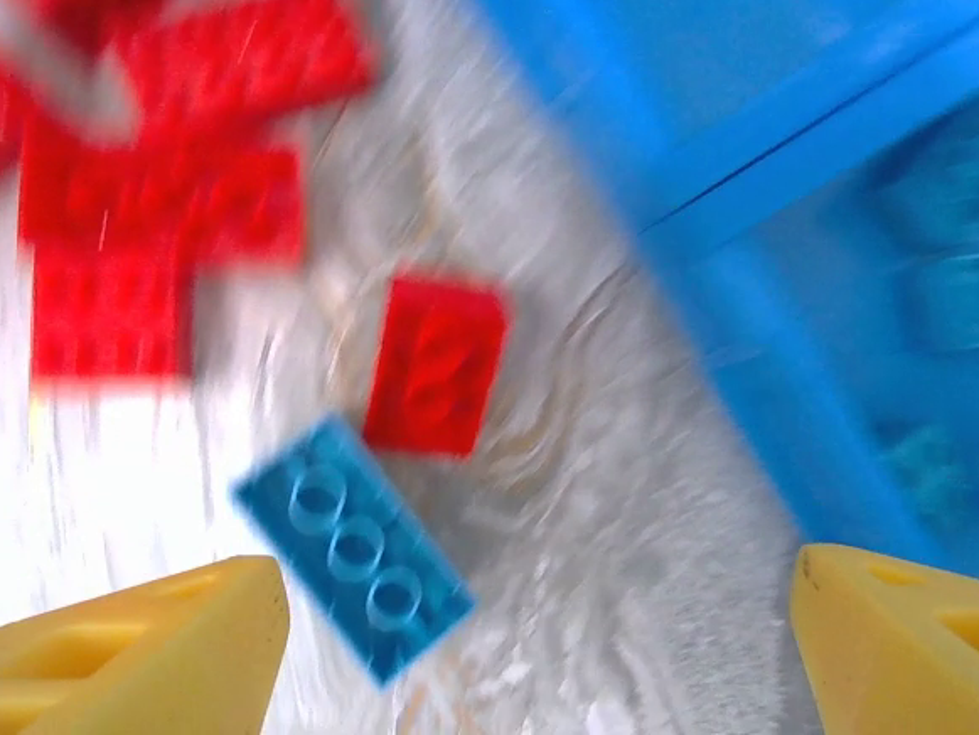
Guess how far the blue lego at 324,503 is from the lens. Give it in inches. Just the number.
6.5
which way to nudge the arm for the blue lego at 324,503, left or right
left
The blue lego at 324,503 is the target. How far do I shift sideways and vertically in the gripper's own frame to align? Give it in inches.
2.1 left; 1.5 down
